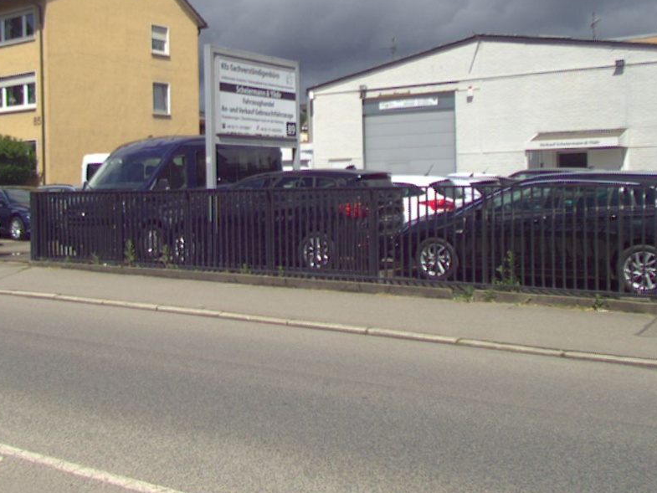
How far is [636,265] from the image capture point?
10833 millimetres

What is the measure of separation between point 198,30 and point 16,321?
1292 inches

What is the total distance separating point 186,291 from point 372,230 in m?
2.81

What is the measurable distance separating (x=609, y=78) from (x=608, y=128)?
5.39 feet

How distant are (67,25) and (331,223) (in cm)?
2491

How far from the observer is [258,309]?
10.4 meters

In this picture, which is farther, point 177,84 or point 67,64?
point 177,84

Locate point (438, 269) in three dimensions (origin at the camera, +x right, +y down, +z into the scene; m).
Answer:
(1.48, 0.31, 12.01)

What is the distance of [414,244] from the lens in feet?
37.4

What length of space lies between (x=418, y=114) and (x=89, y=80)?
13639 mm

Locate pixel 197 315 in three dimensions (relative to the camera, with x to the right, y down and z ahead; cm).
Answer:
(-162, 83, 1025)

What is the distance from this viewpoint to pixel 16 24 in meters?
35.6

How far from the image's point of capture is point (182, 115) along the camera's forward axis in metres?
39.1

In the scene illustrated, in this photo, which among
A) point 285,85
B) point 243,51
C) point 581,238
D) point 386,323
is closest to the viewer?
point 386,323

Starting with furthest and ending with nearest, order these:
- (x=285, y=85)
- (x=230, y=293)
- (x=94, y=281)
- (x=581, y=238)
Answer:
(x=285, y=85)
(x=94, y=281)
(x=230, y=293)
(x=581, y=238)

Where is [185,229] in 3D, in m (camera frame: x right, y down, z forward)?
(-2.31, -0.25, 13.26)

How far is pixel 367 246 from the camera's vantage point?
513 inches

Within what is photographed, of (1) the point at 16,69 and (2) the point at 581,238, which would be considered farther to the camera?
(1) the point at 16,69

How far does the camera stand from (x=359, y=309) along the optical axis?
10.4 meters

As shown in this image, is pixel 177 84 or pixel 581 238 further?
pixel 177 84

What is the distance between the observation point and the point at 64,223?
1485 cm

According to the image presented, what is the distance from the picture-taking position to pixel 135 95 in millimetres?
36267

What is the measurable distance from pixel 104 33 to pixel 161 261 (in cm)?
2174
